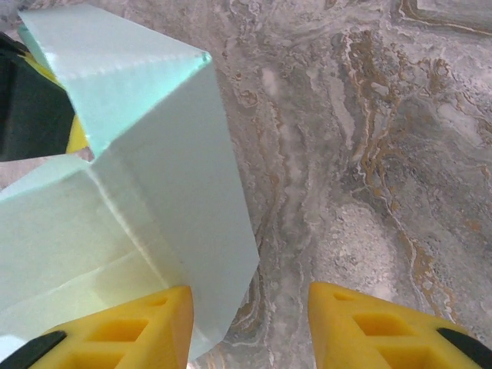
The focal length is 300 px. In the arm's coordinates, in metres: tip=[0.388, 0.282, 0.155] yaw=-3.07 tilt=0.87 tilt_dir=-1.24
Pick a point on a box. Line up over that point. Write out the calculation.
Box: pixel (154, 193)
Going straight down, the gripper lands at: (305, 301)
Gap right in the picture ≈ -0.014 m
Gap up in the picture ≈ 0.025 m
Picture right, in the arm's axes = (cos(yaw), sin(yaw)) = (cos(-3.07), sin(-3.07)) = (-0.997, -0.072)
Picture up, in the arm's axes = (-sin(yaw), cos(yaw)) = (0.072, -0.997)
Move = gap right · picture right + gap up · picture up = -0.014 · (-0.997, -0.072) + 0.025 · (0.072, -0.997) = (0.016, -0.024) m
Goal = tip + move = (0.388, 0.282) + (0.016, -0.024) = (0.404, 0.258) m
Length of the move = √(0.016² + (-0.024)²) = 0.029 m
Already lined up (within 0.02 m)? 0.029 ≥ 0.02, so no
